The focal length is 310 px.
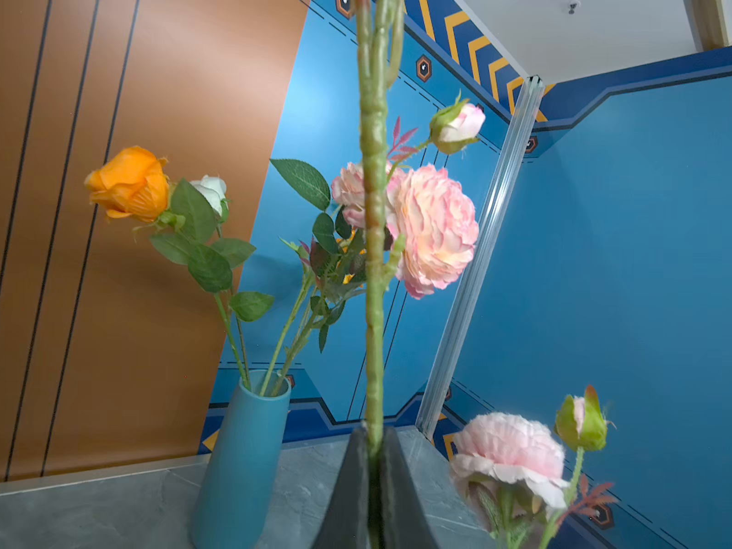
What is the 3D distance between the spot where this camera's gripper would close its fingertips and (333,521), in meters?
0.033

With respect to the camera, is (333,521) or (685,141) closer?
(333,521)

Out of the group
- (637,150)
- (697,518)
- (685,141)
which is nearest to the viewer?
(697,518)

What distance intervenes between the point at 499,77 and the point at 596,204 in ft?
1.225

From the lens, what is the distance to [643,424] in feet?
1.765

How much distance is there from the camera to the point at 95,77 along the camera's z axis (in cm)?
39.3

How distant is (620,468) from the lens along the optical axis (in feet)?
1.820

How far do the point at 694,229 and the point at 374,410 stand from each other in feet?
2.399

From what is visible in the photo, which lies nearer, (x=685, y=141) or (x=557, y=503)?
(x=557, y=503)

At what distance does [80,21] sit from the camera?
374 millimetres

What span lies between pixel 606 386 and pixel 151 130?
877 millimetres

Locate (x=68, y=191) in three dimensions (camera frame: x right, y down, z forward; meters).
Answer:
(-0.386, -0.101, 0.408)

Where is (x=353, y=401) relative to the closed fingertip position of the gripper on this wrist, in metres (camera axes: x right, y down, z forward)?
(-0.032, 0.244, 0.672)

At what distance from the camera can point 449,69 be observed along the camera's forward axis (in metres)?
0.668

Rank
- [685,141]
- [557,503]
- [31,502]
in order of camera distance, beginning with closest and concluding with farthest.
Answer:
[557,503] → [31,502] → [685,141]

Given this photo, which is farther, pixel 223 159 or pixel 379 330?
pixel 223 159

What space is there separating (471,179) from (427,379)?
54.0cm

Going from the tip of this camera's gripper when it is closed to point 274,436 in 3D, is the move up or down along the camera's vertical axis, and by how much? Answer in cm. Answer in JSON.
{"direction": "down", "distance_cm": 15.2}

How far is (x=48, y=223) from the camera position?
406 mm

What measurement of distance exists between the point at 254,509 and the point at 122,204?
0.387 metres

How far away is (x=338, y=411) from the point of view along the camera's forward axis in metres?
0.747

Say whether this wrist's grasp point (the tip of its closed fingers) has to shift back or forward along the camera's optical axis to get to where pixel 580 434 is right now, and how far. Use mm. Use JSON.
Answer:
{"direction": "forward", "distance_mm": 99}

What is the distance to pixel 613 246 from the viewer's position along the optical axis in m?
0.615

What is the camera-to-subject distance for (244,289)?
22.04 inches

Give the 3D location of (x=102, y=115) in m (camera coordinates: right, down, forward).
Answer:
(-0.343, -0.194, 0.406)

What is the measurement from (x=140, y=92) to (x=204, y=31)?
0.119 meters

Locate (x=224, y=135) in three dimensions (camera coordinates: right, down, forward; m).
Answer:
(-0.219, -0.203, 0.481)
